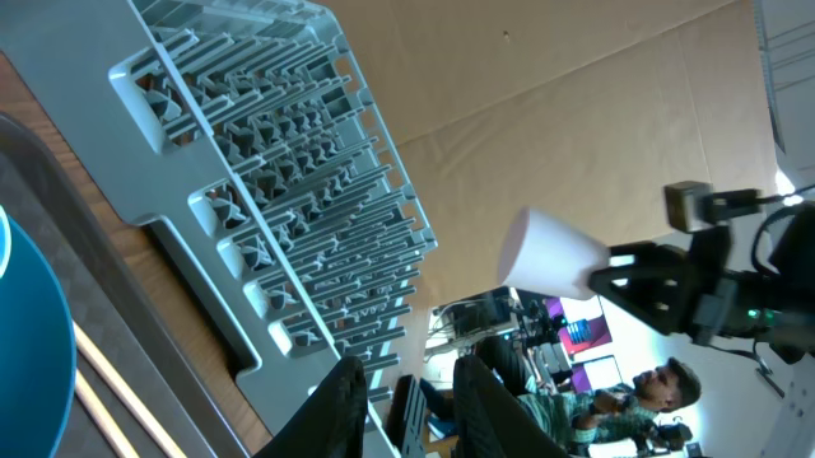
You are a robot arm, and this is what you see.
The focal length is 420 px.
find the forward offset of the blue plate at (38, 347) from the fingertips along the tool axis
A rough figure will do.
About 0.09 metres
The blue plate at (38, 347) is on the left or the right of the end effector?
Left
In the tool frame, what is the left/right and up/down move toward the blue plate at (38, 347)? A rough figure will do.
0.18 metres left and 0.07 metres down
